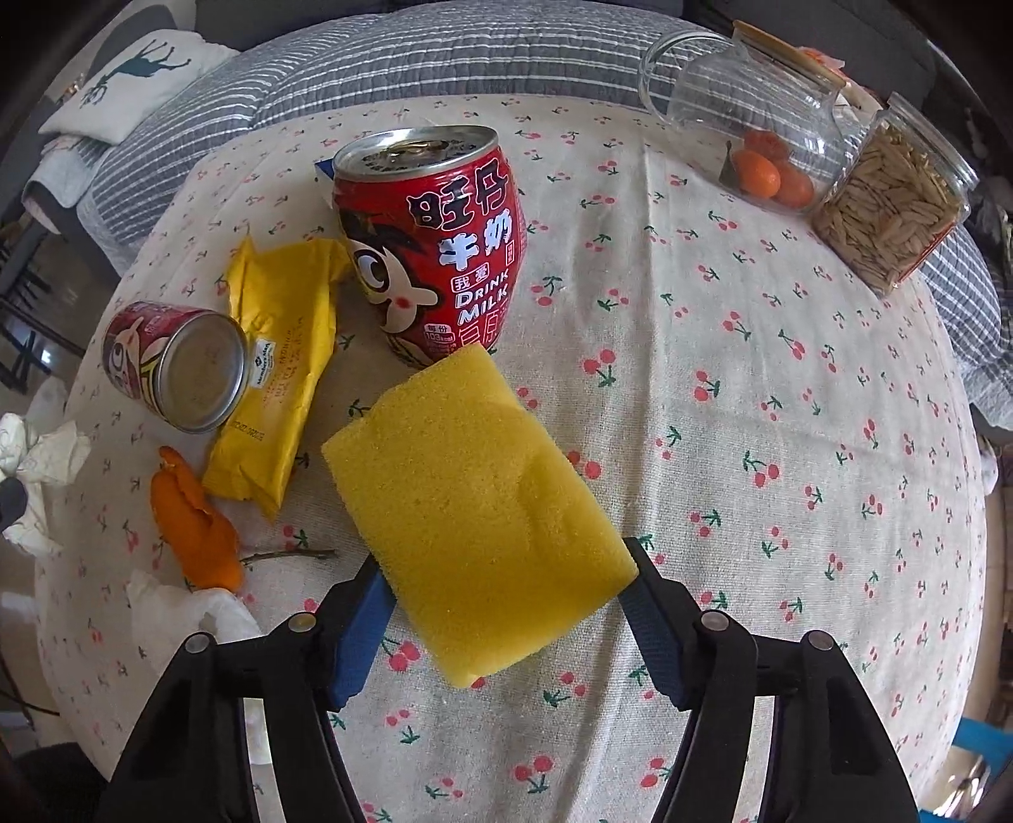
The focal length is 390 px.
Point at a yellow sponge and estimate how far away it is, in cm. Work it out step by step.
Location: (497, 549)
Edges: (383, 569), (565, 457)
Size in pixels = √((565 - 383)² + (569 - 457)²) = 214 px
Physical size ≈ 5.8 cm
Distance from the camera = focal length · physical size / size in pixels = 390 · 5.8 / 214 = 10.6 cm
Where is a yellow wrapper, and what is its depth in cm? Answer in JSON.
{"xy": [279, 290], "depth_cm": 14.7}
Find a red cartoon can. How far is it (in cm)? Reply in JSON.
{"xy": [427, 204], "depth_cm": 8.3}
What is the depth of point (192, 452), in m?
0.140
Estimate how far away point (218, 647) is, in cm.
6.3
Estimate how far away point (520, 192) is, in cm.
18.6
